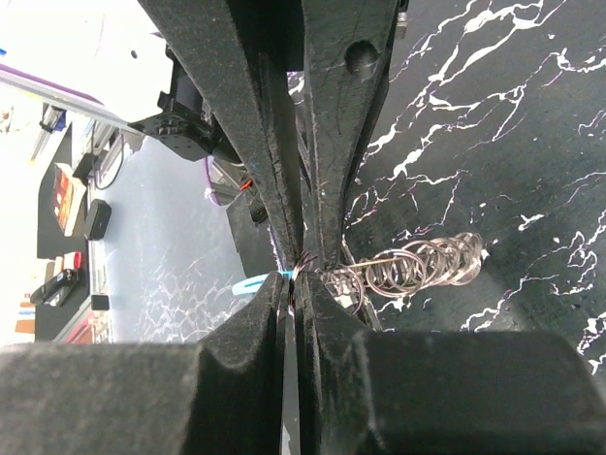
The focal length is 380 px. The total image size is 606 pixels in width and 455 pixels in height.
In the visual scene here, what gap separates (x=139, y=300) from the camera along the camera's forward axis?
61.4 cm

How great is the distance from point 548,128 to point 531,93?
2.9 centimetres

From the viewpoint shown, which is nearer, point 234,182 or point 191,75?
point 191,75

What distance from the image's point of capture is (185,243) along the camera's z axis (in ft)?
1.768

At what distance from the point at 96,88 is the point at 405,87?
25.3 centimetres

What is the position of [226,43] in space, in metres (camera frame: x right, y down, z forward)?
(-0.018, -0.042, 0.088)

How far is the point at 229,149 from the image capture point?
40.9 cm

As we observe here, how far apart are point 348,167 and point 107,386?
9.2 centimetres

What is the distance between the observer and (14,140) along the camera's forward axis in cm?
116.6

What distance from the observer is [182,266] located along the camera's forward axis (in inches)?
21.04

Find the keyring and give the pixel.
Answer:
(418, 264)

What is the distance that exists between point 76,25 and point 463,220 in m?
0.304

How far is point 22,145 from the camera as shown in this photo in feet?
3.881

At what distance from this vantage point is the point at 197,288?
499mm

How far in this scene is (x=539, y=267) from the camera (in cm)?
23.4

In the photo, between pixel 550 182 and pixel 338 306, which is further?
pixel 550 182

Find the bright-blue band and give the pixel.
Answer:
(248, 283)

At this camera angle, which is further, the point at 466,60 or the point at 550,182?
the point at 466,60

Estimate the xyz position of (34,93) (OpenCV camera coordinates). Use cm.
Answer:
(-42.7, -21.3, 59.9)
